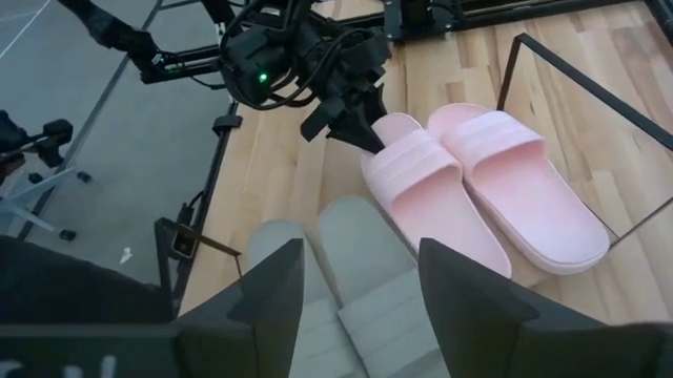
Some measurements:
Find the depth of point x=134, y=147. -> Around 84.5 in.
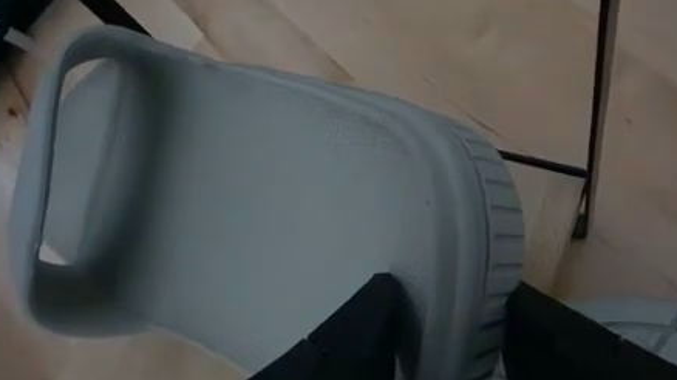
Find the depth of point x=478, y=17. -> Around 10.2 in.
